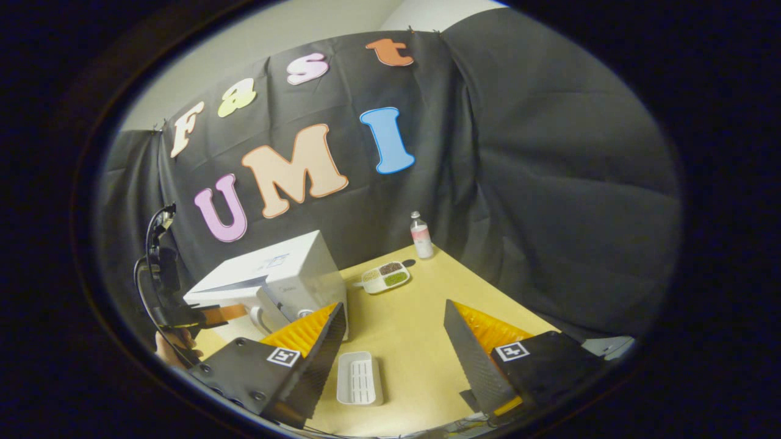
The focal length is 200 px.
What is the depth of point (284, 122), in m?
0.588
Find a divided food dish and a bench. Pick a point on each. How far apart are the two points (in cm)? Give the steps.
Divided food dish: pixel (384, 277), depth ≈ 64.2 cm
Bench: pixel (421, 317), depth ≈ 42.7 cm
Difference across the image ≈ 11.1 cm
Depth difference = 64.2 − 42.7 = 21.5 cm
Straight-line distance = √(difference across the image² + depth difference²) = √(11.1² + 21.5²) = 24.2 cm
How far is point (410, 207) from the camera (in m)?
0.800
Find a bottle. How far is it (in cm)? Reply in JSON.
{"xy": [421, 235], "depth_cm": 66.4}
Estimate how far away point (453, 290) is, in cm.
48.4
